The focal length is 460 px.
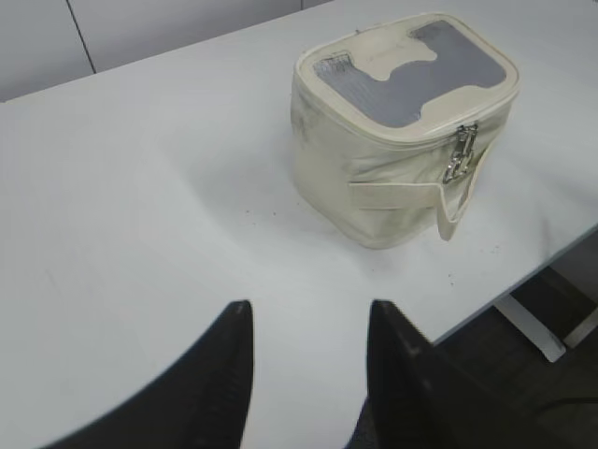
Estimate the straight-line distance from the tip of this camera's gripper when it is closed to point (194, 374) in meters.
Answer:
0.044

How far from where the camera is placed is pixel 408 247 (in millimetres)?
441

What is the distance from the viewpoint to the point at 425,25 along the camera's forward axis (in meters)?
0.451

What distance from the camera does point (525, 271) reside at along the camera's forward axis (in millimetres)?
422

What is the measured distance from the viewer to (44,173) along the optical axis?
515 mm

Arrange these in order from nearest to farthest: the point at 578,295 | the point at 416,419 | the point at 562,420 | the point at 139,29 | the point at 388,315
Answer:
the point at 416,419, the point at 388,315, the point at 139,29, the point at 562,420, the point at 578,295

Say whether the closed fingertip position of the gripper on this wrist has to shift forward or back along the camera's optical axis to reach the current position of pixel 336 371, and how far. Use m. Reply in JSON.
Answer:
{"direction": "forward", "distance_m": 0.240}

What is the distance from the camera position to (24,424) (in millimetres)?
334

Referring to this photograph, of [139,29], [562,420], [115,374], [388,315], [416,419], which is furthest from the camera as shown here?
[562,420]

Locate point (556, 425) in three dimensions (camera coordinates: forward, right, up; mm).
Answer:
(1015, 564, -473)

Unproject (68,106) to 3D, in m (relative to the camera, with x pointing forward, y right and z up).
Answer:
(0.601, -0.299, 0.133)

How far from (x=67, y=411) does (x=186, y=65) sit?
1.587ft

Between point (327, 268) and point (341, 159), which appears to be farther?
point (327, 268)

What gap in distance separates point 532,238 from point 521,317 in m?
0.821

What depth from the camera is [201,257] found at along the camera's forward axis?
1.427ft

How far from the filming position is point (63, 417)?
33.8 cm

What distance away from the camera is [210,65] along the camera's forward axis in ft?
2.183

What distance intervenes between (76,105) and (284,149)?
28.7 centimetres

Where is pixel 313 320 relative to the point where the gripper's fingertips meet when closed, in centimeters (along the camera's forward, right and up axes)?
(27.0, 1.0, -5.9)

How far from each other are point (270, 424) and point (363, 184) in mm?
198

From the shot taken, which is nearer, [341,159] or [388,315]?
[388,315]

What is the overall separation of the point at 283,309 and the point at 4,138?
41.2 centimetres

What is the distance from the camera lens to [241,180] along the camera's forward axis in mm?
506

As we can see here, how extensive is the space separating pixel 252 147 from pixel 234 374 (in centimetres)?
46.5

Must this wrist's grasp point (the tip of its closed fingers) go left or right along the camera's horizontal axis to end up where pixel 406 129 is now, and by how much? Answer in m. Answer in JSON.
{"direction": "right", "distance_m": 0.079}

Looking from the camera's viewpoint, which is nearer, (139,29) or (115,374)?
(115,374)

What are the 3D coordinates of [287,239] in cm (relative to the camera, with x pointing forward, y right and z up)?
(44.9, -1.1, -3.0)
